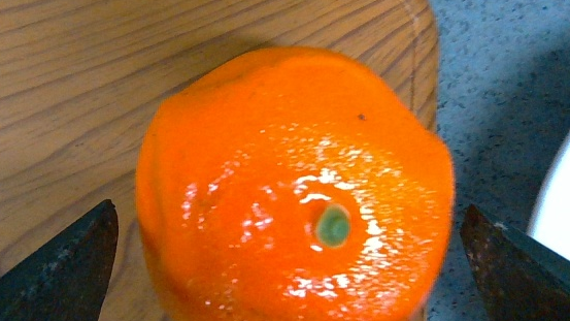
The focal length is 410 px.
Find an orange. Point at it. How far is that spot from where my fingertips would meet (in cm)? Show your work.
Where the fingertips would meet: pixel (289, 217), depth ≈ 10.2 cm
Orange: pixel (295, 192), depth ≈ 7.4 cm
Forward = object depth - fingertip depth = 7.4 - 10.2 = -2.8 cm
Right of the fingertips ≈ -0.2 cm
Down from the fingertips ≈ -0.9 cm
Distance = √(forward² + right² + down²) = √((-2.8)² + (-0.2)² + (-0.9)²) = 2.9 cm
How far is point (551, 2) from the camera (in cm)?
16.8
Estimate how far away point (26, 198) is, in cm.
12.4
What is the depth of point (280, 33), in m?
0.137
